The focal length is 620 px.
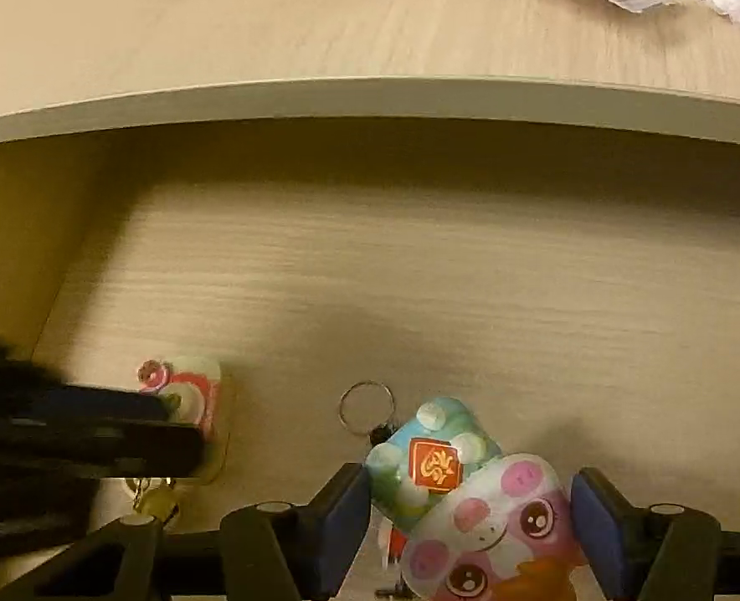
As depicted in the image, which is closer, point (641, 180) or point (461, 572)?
point (461, 572)

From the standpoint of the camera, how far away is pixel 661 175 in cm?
30.2

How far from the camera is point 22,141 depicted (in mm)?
305

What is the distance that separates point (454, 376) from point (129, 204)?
23.9 cm

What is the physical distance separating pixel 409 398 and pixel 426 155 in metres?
0.141

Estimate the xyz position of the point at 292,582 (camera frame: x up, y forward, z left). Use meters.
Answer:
(-0.035, 0.072, 0.011)

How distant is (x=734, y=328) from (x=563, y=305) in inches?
3.26

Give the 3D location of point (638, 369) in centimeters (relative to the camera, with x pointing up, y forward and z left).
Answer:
(-3.0, 25.6, -11.8)

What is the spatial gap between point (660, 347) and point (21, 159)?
34.8 centimetres

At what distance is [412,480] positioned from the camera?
12.7 centimetres

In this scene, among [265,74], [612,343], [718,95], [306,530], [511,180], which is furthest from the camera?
[511,180]

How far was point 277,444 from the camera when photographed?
0.278 meters

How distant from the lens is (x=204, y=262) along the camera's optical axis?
342mm

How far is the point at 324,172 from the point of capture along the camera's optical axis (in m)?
0.353

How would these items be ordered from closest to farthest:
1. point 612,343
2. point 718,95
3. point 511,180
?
1. point 718,95
2. point 612,343
3. point 511,180

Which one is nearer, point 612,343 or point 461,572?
point 461,572

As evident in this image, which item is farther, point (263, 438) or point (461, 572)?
point (263, 438)

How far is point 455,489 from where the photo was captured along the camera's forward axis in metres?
0.123

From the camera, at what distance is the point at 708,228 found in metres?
0.280

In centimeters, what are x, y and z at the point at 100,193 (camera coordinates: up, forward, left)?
(7.0, 38.0, 17.8)

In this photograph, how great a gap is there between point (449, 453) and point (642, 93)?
0.127 metres

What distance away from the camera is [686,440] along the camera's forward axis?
236 mm

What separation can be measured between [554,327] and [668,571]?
21.5cm
